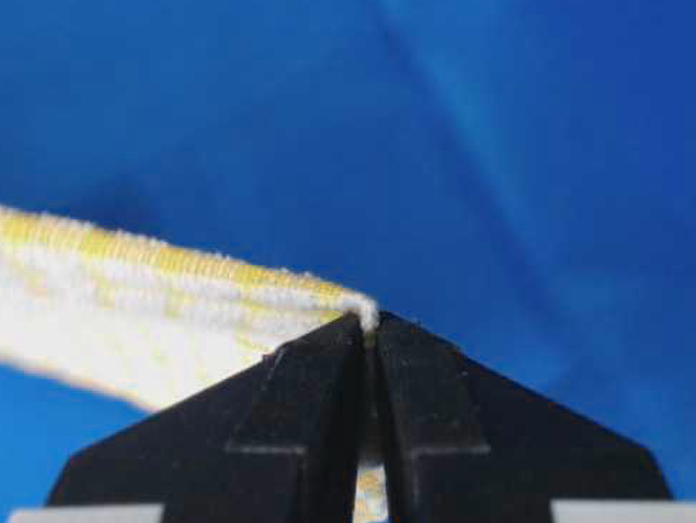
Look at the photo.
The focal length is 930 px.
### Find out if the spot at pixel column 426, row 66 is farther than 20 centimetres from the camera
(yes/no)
Yes.

